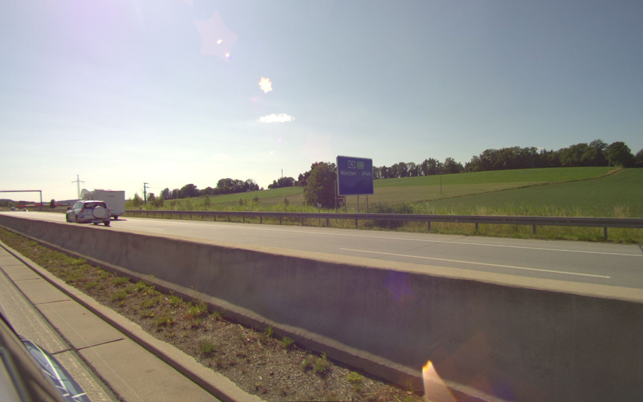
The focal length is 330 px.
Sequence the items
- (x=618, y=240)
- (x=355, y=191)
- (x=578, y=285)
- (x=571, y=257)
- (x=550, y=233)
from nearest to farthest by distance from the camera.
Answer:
(x=578, y=285) → (x=571, y=257) → (x=618, y=240) → (x=550, y=233) → (x=355, y=191)

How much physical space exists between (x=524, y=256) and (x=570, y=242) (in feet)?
14.2

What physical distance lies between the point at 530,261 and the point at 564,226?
7.75 m

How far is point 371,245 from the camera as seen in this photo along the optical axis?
33.9 ft

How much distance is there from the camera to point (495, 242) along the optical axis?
11.1 metres

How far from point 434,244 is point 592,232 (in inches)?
269

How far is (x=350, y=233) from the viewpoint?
14.6 meters

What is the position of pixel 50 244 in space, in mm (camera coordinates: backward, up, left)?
(-11167, -1442, 8885)

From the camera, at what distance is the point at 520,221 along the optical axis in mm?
12553

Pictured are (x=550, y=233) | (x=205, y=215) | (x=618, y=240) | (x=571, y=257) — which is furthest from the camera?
(x=205, y=215)

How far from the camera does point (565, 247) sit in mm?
9560

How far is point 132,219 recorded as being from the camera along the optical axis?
19.3 m

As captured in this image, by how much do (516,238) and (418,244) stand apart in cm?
440

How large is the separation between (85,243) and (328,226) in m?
11.9

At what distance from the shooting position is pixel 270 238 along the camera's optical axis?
1360 cm

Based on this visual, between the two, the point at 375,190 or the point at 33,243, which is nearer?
the point at 33,243

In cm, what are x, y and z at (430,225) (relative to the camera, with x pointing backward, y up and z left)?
(-1500, -111, -512)

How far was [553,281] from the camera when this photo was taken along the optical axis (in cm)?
213

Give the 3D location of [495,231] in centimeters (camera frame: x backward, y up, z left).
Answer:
(-1465, -137, -787)

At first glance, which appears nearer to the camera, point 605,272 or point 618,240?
point 605,272

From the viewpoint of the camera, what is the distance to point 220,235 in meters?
14.7

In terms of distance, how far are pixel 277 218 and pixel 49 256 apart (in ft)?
51.7

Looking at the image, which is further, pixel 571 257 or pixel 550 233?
pixel 550 233
